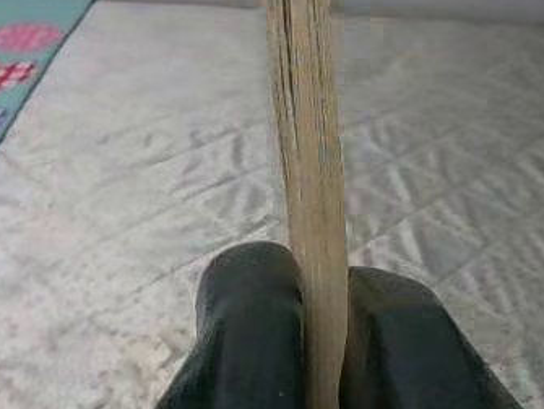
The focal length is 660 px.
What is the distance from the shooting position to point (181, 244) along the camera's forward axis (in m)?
0.716

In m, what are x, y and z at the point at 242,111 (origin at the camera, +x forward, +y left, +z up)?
(0.984, 0.043, 0.137)

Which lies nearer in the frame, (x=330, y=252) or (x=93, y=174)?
(x=330, y=252)

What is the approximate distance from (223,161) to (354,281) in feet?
2.577

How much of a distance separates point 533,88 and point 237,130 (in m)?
0.534

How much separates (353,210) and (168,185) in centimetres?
22.6

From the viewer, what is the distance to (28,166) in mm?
830

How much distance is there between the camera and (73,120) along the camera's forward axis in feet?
3.055

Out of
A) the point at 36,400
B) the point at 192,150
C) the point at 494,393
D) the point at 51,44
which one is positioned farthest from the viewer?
the point at 51,44

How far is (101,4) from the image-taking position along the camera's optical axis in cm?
132.4

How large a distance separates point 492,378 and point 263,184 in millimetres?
755

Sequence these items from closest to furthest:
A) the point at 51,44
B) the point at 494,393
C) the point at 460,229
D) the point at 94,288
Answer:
the point at 494,393
the point at 94,288
the point at 460,229
the point at 51,44

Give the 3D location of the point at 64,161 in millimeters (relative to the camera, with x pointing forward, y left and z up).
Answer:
(842, 264, 54)

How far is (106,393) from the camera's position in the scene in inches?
21.45

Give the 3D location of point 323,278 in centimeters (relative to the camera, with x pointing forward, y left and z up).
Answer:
(8.6, -0.7, -1.0)

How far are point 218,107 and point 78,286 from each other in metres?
0.420

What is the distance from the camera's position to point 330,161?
3.55 inches

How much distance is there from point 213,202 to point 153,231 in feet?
0.290

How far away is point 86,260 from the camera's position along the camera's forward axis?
68.6 centimetres

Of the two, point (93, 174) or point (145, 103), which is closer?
point (93, 174)

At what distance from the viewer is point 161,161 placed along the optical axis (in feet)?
2.805

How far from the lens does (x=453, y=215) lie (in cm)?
79.5

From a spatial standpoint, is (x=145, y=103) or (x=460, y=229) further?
(x=145, y=103)
